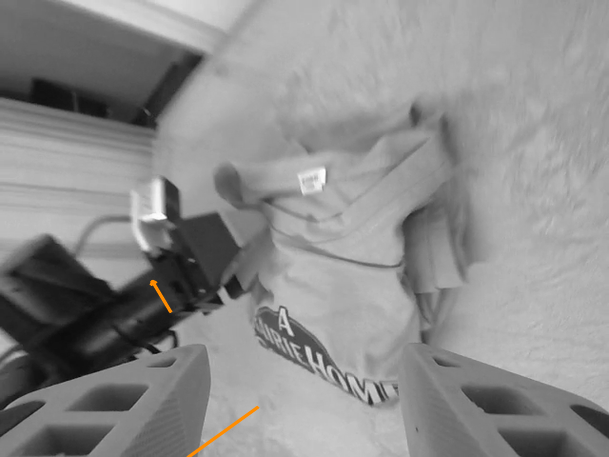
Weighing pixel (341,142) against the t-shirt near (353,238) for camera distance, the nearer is the t-shirt near (353,238).
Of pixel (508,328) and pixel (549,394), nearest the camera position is pixel (549,394).
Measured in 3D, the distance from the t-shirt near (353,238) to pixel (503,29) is 154 millimeters.
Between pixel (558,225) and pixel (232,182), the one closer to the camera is pixel (558,225).
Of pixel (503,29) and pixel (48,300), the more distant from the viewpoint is pixel (48,300).
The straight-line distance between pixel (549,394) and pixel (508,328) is 164 millimeters.
